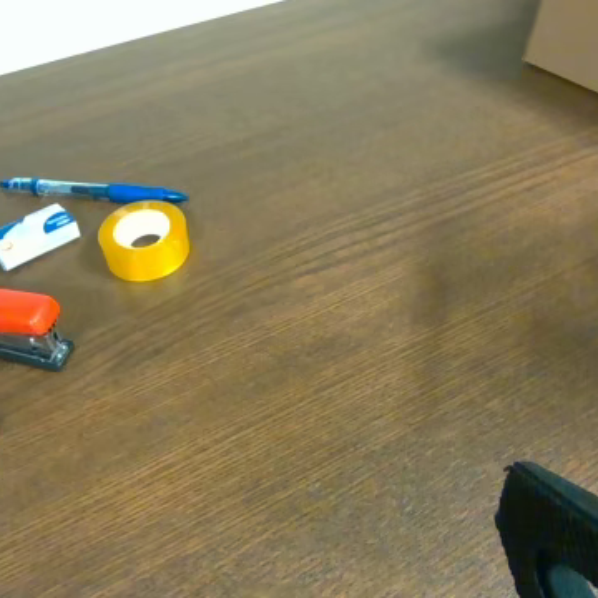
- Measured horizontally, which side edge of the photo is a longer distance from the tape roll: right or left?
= right
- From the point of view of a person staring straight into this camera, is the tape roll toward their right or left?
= right
